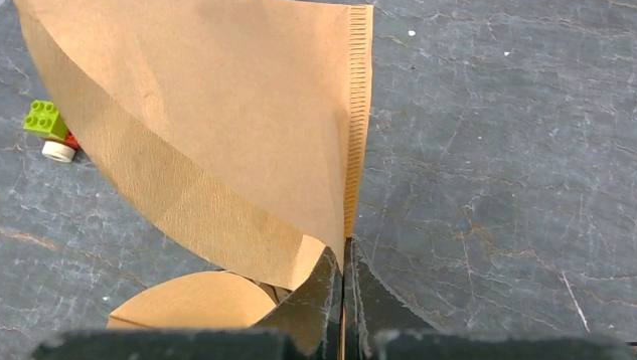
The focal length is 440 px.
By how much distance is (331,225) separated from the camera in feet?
0.408

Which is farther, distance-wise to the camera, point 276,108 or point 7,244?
point 7,244

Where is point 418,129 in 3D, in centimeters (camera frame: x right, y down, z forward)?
(9.7, -4.9, 41.6)

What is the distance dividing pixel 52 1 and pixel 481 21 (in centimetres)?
42.4

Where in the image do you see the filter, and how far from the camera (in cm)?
[217, 111], 12.3 cm

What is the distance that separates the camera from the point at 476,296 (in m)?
0.355

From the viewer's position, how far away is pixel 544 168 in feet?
1.248

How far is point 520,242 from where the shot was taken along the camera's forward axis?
36.2 centimetres

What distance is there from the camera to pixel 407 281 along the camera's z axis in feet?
1.213

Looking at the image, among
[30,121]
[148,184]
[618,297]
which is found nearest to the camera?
[148,184]

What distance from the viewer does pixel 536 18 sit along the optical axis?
1.424 ft

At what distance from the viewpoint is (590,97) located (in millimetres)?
395

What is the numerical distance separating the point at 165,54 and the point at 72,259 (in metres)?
0.390

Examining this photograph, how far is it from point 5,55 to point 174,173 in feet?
1.755

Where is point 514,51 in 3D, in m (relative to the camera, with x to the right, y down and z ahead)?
(0.196, -0.128, 0.426)

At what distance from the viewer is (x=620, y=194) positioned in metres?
0.360

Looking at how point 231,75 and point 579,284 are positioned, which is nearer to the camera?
point 231,75

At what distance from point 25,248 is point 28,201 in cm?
5.1
